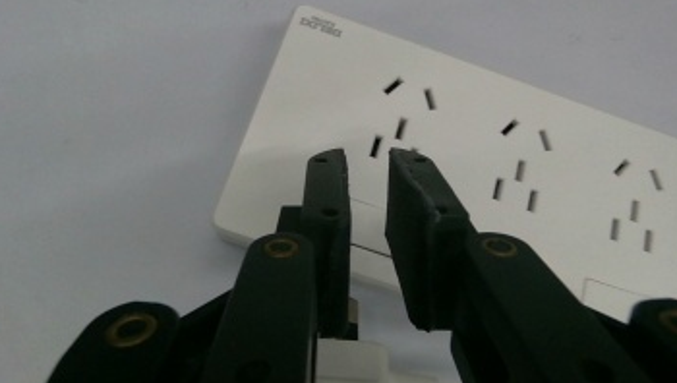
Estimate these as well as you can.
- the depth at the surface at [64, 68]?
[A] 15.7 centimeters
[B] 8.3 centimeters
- [A]
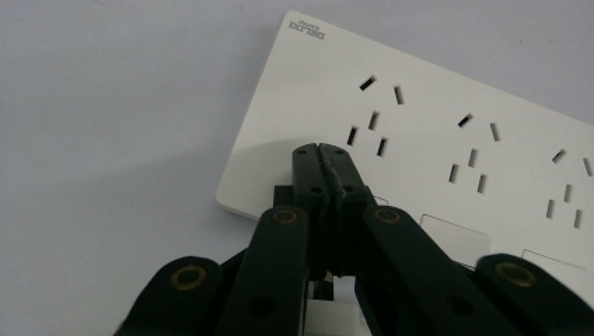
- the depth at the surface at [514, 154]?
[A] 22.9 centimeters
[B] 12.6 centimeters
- [B]
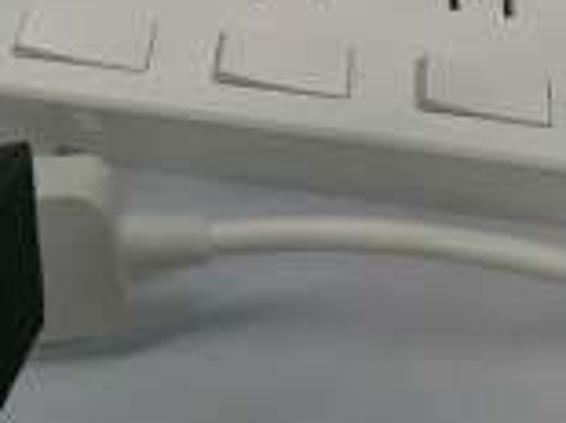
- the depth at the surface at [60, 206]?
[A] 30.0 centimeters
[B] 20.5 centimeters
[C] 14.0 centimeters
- [C]
